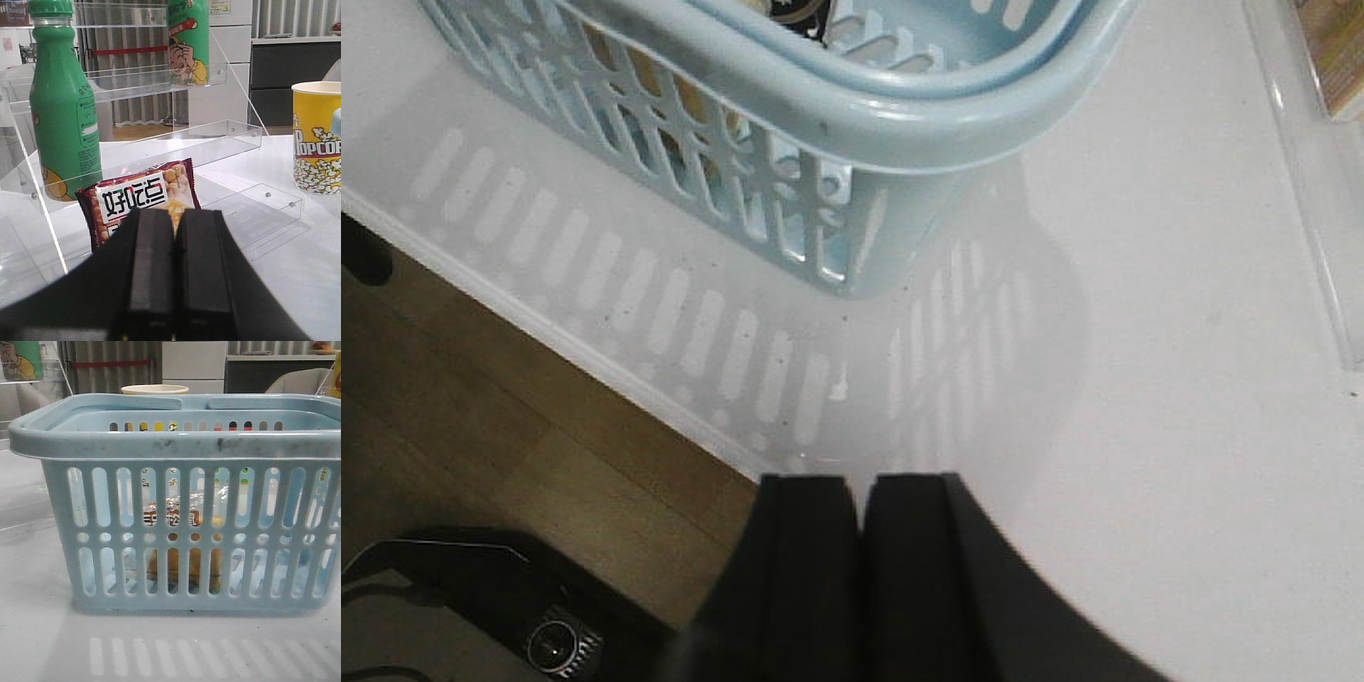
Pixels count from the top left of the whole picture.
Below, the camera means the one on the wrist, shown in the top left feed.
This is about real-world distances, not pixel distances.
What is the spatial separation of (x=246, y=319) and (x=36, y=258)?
449 millimetres

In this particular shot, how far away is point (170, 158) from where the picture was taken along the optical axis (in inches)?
17.14

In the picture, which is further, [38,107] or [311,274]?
[311,274]

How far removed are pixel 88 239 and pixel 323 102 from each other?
40.3 cm

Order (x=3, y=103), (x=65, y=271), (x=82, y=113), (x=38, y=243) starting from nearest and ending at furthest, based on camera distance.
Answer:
(x=65, y=271)
(x=82, y=113)
(x=3, y=103)
(x=38, y=243)

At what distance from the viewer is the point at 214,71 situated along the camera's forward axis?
1.821 feet

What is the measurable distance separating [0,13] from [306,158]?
1.631 ft

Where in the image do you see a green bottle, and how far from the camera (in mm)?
(63,106), 349 mm

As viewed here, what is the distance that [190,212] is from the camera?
0.107m

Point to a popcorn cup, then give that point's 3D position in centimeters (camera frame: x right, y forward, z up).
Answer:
(325,135), at (24.7, 55.0, 5.5)

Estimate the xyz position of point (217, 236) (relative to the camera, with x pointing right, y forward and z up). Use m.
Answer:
(0.013, 0.096, -0.018)

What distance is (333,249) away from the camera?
45.3 centimetres

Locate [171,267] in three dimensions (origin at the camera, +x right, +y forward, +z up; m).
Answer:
(0.000, 0.086, -0.024)

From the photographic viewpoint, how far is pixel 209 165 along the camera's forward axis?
749 mm

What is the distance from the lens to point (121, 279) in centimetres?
7.5

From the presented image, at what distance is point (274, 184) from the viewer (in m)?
0.647

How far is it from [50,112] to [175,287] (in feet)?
1.015

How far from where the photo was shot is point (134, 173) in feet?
1.310

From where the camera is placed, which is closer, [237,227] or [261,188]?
[237,227]
